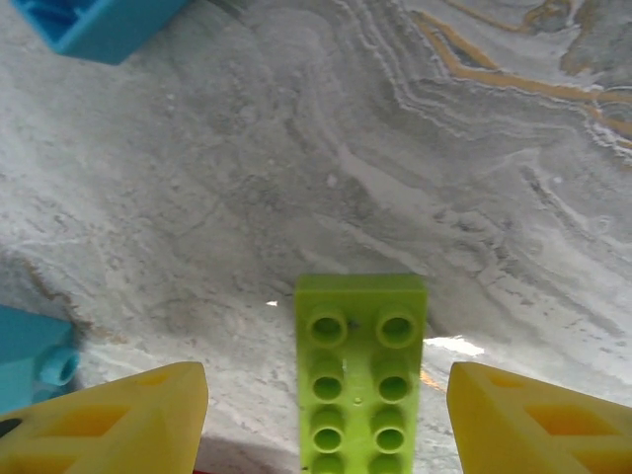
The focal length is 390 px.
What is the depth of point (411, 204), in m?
0.09
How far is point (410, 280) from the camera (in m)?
0.10
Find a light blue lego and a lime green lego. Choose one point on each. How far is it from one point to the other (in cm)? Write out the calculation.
Light blue lego: pixel (38, 353), depth ~ 9.4 cm
Lime green lego: pixel (358, 321), depth ~ 9.4 cm
Offset in the image plane ~ 7.9 cm
Depth offset = 9.4 - 9.4 = 0.0 cm
Distance = sqrt(offset in the image plane**2 + depth offset**2) = sqrt(7.9**2 + 0.0**2) = 7.9 cm
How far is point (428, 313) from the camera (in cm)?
10.2
